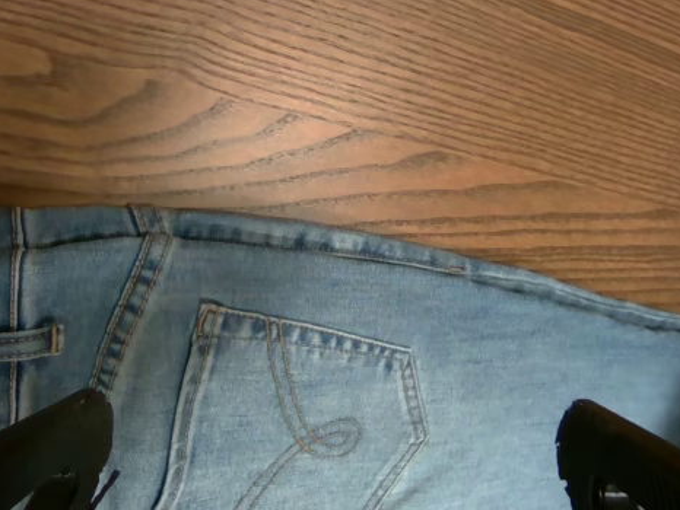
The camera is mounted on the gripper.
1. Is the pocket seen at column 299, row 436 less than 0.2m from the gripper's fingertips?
Yes.
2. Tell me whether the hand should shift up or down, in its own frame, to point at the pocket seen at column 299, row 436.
Down.
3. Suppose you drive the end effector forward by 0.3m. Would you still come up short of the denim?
No.
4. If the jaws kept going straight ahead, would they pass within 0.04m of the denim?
No.
